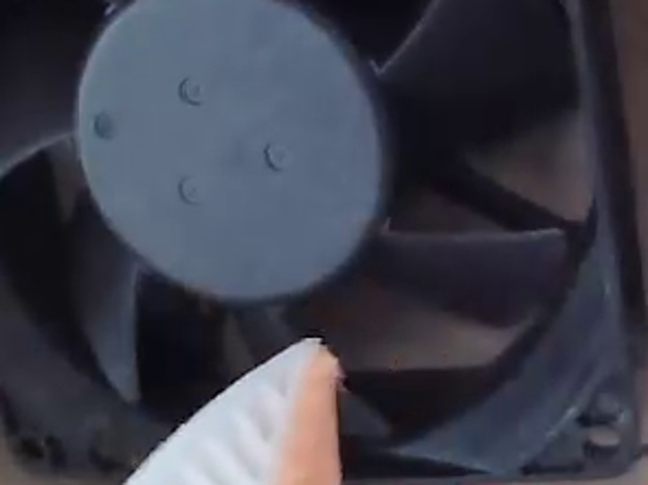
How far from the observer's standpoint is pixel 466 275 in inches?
5.85

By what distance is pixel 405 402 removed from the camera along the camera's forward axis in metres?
0.163

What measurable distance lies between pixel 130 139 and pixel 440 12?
4.2 centimetres

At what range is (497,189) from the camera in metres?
0.148

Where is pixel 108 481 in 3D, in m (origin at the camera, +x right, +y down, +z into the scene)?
(-0.033, 0.036, 0.177)

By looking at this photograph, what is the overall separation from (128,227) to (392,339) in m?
0.041

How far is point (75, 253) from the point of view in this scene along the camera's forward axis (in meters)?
0.167

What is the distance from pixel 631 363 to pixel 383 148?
39mm

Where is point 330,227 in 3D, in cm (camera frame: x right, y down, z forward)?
(0.1, -0.2, 14.4)

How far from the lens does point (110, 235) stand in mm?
159

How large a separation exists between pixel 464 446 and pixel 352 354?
2.3cm

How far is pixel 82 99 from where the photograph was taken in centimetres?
14.8

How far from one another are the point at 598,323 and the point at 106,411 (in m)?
0.072

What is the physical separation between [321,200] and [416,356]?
3.4 centimetres

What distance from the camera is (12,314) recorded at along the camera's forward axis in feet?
0.548

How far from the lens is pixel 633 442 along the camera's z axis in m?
0.145

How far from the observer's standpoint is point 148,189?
150mm

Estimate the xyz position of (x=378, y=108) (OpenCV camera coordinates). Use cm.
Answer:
(0.6, -1.5, 13.8)
